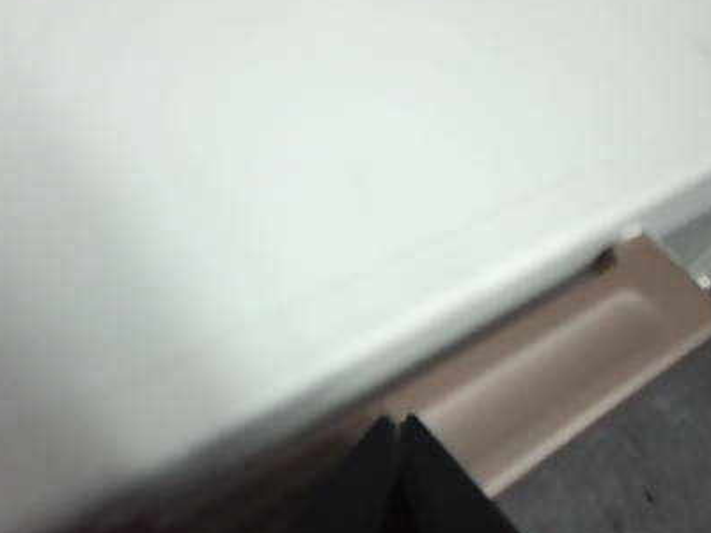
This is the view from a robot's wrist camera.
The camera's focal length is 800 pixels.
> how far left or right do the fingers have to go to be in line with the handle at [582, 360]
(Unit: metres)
right: 0.033m
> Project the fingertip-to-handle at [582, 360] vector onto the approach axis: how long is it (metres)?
approximately 0.029m
